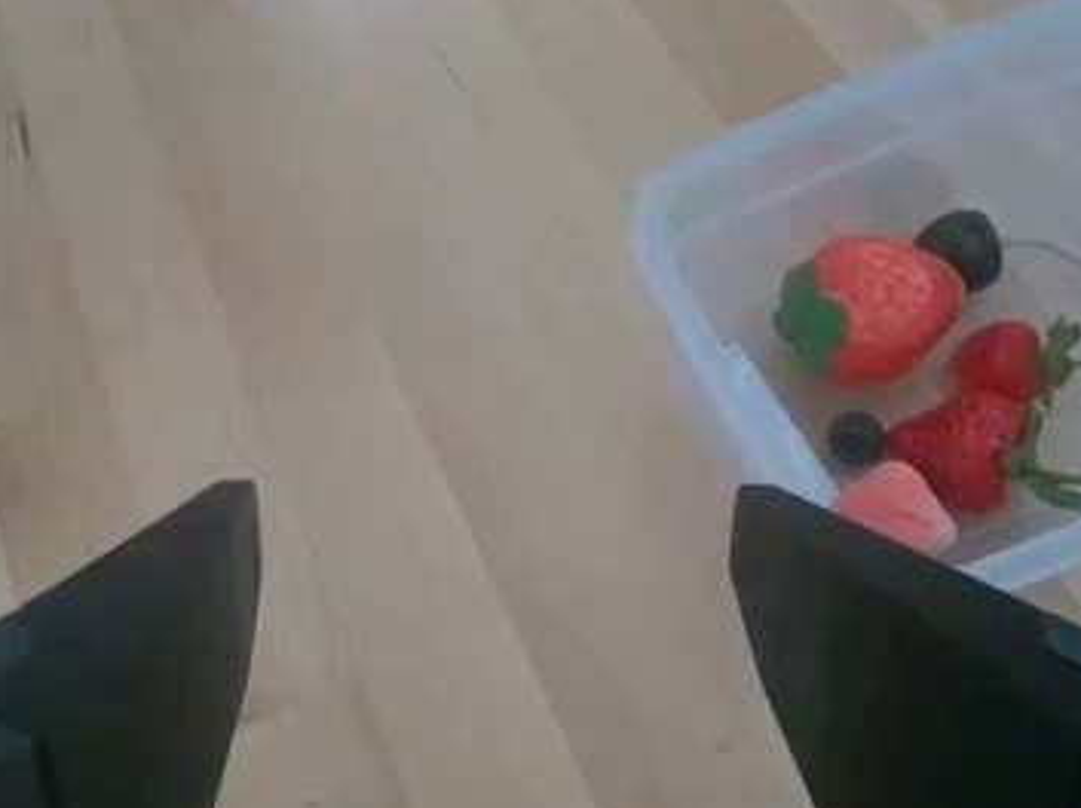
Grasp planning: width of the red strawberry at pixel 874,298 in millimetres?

Close to 45 mm.

